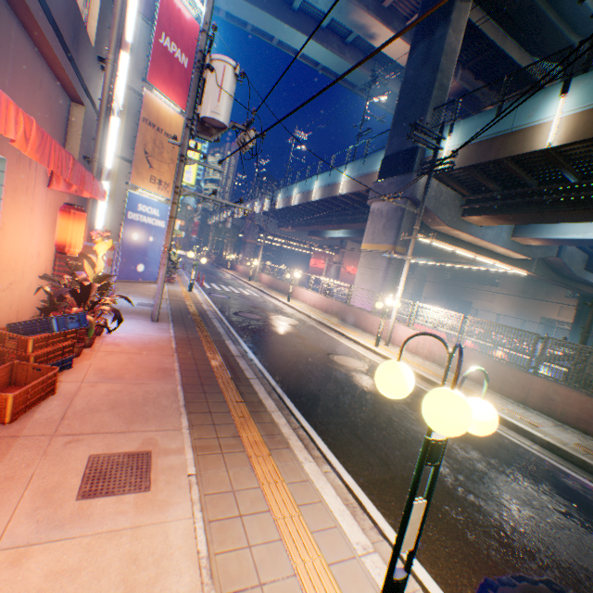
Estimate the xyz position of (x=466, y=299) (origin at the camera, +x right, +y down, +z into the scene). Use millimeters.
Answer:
(32919, 628, 57406)

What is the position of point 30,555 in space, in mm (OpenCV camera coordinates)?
(-2109, 2051, 2348)

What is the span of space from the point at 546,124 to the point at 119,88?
15964 millimetres

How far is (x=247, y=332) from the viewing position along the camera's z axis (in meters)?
11.5

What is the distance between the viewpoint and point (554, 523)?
4398mm

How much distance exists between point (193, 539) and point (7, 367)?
3.77m

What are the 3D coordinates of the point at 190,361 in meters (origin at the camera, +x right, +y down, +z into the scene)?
(-2.45, 1.51, 6.86)

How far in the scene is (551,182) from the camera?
14.4 metres

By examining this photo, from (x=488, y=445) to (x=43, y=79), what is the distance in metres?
11.6

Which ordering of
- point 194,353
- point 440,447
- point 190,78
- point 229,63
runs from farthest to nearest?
point 190,78, point 229,63, point 194,353, point 440,447

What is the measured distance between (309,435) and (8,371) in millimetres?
4749

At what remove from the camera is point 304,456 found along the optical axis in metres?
4.34

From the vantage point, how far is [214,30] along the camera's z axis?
7.76 metres

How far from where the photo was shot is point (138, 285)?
1493 centimetres

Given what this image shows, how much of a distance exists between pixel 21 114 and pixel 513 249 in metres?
26.1

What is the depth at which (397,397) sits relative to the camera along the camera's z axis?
213 cm

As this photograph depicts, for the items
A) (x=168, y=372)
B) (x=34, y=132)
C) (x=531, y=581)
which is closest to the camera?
(x=34, y=132)

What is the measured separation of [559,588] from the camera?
3.34 meters

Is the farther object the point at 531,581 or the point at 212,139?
the point at 212,139

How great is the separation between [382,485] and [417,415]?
10.6ft

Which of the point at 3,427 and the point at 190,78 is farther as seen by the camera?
the point at 190,78

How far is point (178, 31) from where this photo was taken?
1434 centimetres

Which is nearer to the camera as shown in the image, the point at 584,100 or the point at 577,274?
the point at 584,100
